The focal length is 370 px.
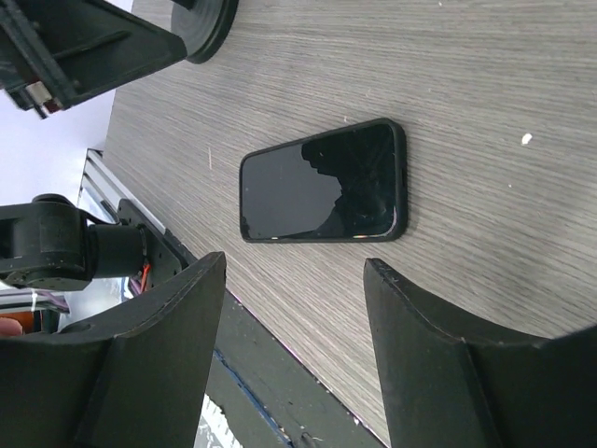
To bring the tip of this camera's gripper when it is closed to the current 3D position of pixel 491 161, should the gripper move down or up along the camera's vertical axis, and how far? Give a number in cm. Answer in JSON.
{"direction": "up", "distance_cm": 5.0}

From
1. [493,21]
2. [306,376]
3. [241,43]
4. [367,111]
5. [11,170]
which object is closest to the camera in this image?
[493,21]

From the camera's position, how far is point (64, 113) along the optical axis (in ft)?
1.975

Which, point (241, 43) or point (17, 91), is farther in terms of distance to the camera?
point (241, 43)

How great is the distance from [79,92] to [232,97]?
0.169m

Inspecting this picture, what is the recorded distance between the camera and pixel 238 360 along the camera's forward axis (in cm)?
32.1

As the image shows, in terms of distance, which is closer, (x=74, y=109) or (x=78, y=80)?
(x=78, y=80)

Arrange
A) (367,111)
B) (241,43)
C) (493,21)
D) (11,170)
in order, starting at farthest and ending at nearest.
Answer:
(11,170), (241,43), (367,111), (493,21)

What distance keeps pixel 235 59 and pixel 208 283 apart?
0.286 meters

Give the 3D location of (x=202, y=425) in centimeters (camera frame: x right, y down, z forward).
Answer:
(-9.4, 19.4, 35.0)

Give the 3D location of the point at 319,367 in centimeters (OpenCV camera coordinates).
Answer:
(1.4, 10.1, 25.7)

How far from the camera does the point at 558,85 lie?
16.7 centimetres

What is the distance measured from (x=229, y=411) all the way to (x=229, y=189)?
0.199 meters

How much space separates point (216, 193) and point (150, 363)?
0.955 feet

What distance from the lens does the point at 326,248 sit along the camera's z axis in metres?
0.258

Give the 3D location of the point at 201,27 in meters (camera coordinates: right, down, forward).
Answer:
(-0.098, -0.195, 0.361)

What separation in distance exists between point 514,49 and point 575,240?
0.320 ft

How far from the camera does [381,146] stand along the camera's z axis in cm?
21.9

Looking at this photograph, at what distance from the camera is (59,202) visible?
37.4 cm

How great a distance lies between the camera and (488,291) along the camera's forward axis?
0.183 m

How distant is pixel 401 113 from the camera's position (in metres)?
0.222

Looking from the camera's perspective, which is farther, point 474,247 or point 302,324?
point 302,324

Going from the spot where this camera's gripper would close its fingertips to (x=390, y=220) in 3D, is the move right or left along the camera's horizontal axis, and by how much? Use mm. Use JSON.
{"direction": "right", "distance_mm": 56}

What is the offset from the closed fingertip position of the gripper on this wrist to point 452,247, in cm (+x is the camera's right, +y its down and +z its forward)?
(8.5, -0.5, 4.7)

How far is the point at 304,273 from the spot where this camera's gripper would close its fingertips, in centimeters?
12.3

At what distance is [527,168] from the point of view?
174 millimetres

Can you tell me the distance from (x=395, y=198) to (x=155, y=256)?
1.020 ft
